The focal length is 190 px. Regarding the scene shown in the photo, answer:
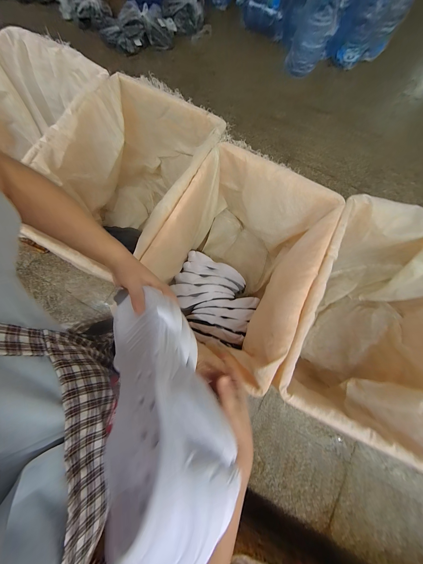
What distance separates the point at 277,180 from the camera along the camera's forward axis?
2.095 ft

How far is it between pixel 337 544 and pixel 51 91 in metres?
2.725

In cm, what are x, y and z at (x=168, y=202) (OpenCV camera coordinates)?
(-12.8, -24.1, 57.7)

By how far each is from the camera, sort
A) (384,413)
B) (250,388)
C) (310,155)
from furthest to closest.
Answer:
(310,155) → (384,413) → (250,388)

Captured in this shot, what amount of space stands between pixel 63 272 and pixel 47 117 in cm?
89.0

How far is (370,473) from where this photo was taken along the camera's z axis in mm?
1170

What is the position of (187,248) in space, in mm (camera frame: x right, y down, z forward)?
(-105, -145, 831)

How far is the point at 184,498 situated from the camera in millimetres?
109

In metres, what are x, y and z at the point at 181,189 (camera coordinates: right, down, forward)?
(-0.093, -0.290, 0.599)

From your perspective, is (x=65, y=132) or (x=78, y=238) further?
(x=65, y=132)

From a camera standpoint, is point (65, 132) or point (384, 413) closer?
point (384, 413)

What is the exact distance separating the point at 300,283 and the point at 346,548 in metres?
1.677

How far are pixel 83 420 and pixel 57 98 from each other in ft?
4.153

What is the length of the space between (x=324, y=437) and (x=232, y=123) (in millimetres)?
2525

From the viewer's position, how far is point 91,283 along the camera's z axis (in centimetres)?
133.9

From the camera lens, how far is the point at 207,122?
681 mm

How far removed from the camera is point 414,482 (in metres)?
1.143

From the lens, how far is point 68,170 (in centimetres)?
68.1

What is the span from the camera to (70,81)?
788 millimetres

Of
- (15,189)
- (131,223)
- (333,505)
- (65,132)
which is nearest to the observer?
(15,189)

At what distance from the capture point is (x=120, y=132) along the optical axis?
0.733m

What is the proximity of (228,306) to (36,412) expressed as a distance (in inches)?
27.59

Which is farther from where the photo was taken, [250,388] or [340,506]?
[340,506]
